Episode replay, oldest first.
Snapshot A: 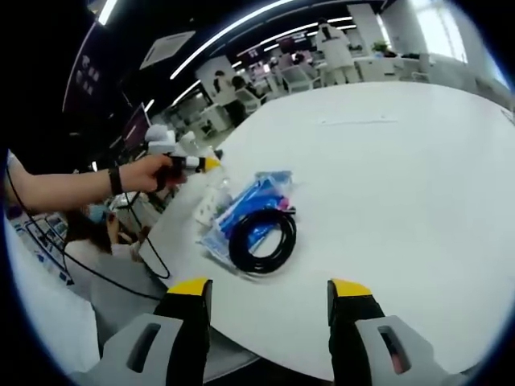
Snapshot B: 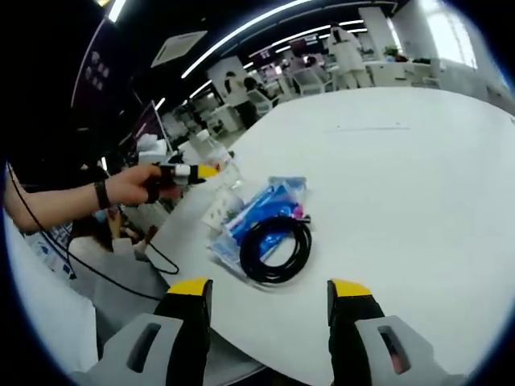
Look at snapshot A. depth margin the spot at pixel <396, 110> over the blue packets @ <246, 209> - 68 millimeters
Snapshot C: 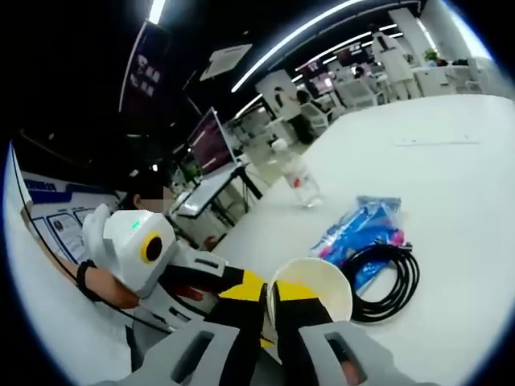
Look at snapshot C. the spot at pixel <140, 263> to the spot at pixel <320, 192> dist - 428 millimeters
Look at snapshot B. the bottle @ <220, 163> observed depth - 418 millimeters
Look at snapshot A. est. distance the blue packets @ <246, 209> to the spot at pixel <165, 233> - 320 millimeters
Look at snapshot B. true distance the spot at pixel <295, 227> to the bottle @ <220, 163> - 266 millimeters
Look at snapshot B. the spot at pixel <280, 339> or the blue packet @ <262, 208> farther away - The blue packet @ <262, 208>
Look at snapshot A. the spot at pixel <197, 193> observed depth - 522 millimeters
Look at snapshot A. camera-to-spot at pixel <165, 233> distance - 453 millimeters
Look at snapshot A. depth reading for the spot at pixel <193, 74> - 3465 millimeters
